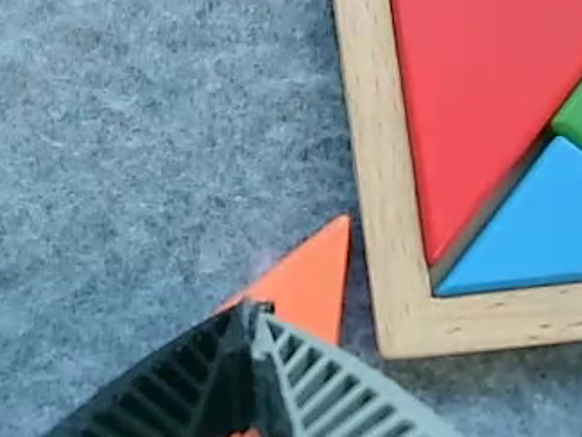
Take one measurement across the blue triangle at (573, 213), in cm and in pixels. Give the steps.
Real size ≈ 2.3 cm
Opposite edges: (566, 141), (581, 279)
Size in the image = √((581 − 566)² + (279 − 141)²) = 139 px
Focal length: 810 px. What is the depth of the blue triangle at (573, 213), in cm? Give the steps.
Distance from the camera = focal length × real size / size in the image = 810 × 2.3 / 139 = 13.4 cm
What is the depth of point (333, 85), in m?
0.149
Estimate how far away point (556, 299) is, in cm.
13.2
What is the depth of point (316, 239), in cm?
13.6
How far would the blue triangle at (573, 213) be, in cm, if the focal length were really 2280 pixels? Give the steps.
Distance from the camera = focal length × real size / size in the image = 2280 × 2.3 / 139 = 37.7 cm
